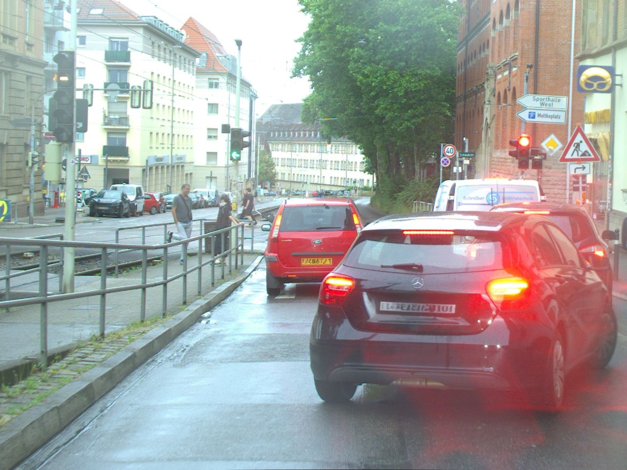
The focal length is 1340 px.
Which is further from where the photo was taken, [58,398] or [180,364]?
[180,364]

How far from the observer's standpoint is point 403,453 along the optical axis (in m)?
8.73

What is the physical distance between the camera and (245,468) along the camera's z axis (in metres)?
7.54

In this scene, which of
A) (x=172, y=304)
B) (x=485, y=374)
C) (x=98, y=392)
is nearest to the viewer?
(x=485, y=374)

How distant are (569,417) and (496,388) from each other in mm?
681

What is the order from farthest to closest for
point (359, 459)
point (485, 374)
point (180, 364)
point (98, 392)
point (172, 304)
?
point (172, 304)
point (180, 364)
point (98, 392)
point (485, 374)
point (359, 459)

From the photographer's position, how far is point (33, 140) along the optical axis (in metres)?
65.3

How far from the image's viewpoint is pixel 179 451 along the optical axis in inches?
320

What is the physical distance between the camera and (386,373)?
9.13 m

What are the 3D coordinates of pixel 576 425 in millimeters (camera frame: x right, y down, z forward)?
(1757, 1263, 8959)

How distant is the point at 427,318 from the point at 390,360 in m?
0.40

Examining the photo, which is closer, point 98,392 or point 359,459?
point 359,459

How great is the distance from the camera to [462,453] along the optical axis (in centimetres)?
816

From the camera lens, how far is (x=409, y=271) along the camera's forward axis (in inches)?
358

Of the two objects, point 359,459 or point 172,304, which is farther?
point 172,304

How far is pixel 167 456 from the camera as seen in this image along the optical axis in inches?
313

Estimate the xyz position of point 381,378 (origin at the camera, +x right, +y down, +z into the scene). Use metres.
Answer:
(0.46, 0.97, 9.15)

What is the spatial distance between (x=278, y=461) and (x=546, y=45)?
175 ft

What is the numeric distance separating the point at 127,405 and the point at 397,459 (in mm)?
2593

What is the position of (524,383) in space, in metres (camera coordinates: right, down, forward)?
(1.40, 0.98, 8.87)

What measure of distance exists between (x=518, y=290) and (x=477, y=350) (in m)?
0.50

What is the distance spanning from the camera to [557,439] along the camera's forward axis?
29.0 feet

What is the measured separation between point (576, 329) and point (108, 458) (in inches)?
126
